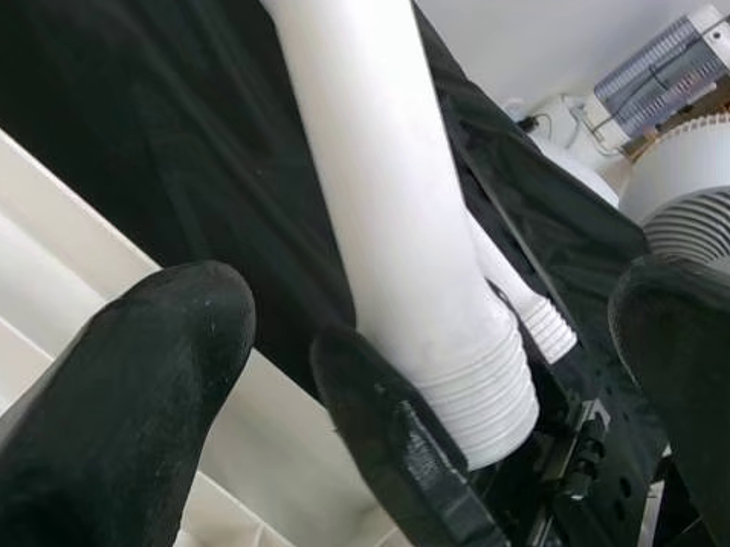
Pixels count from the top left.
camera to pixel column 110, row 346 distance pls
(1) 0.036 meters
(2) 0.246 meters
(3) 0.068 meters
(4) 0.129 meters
3
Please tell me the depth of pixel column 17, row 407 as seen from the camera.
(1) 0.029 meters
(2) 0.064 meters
2
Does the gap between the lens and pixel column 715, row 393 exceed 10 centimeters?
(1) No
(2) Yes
1
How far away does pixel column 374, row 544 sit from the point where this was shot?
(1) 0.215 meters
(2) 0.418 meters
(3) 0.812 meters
1
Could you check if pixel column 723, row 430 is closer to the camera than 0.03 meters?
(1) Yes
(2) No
2
